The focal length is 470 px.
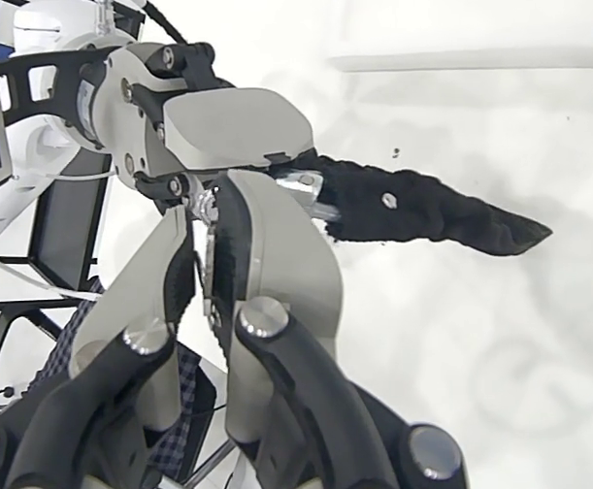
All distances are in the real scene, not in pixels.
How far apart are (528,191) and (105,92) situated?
0.328m

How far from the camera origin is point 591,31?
0.335 m

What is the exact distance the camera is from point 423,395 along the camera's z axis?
17.12 inches

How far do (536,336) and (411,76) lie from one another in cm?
24.6

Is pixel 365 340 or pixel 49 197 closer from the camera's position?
pixel 365 340

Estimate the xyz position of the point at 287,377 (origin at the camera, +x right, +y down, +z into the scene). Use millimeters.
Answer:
(-2, 22, 79)

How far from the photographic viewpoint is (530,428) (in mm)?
387

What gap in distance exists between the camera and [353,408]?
0.075 m

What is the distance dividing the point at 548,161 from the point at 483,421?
0.213 m

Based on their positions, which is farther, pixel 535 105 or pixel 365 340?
pixel 365 340

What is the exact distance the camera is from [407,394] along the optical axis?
44.4 cm

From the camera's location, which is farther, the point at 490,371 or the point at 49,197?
the point at 49,197

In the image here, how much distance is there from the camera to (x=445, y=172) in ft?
1.401

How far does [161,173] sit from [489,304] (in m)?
0.301

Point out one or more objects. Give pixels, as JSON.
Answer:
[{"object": "black cable", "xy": [439, 218]}]

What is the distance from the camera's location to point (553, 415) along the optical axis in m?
0.378

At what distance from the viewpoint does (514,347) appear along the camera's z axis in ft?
1.293

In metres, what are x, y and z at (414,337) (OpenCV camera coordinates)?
(0.101, 0.082, 0.440)
